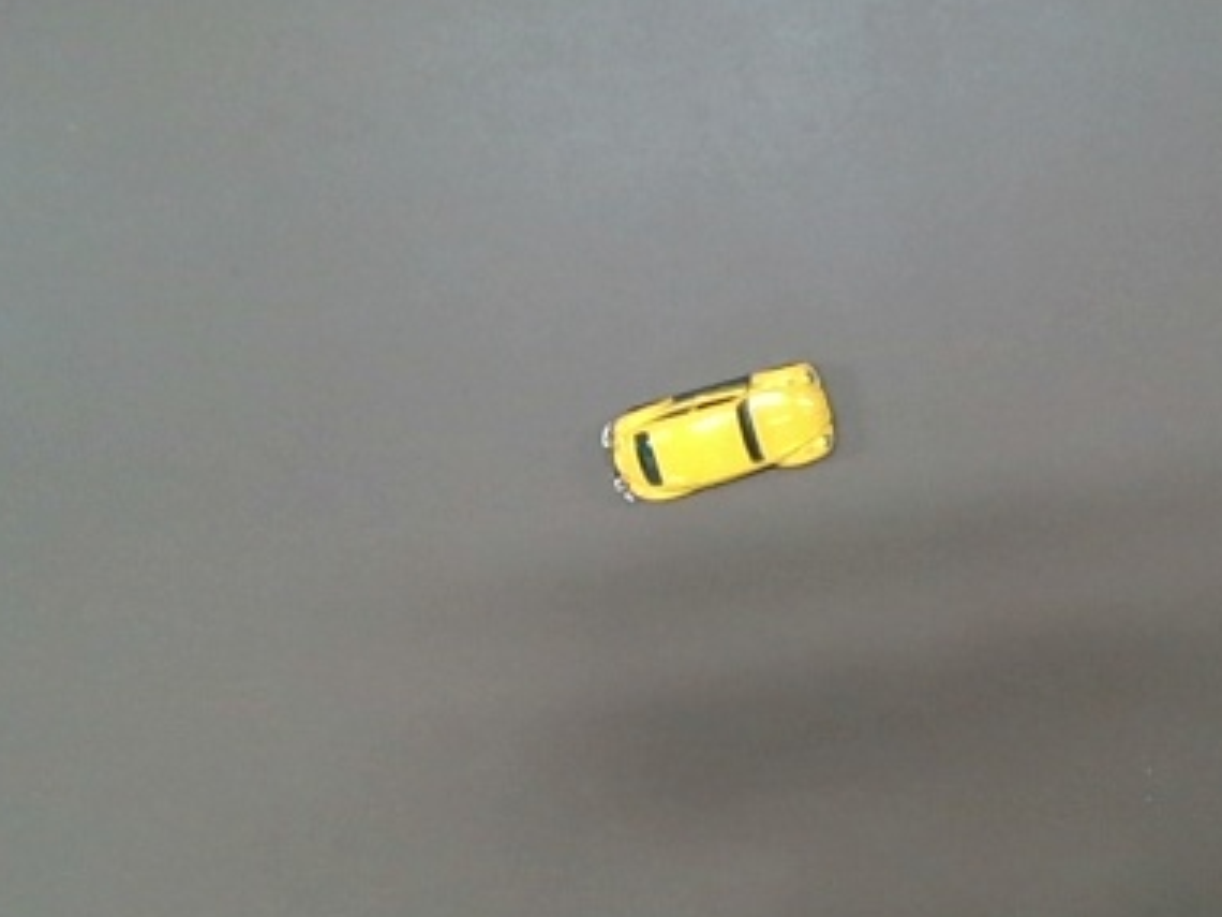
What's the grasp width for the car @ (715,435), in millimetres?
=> 44 millimetres
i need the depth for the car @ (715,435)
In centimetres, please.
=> 58.0 centimetres
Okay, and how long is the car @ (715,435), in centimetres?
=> 10.7 centimetres
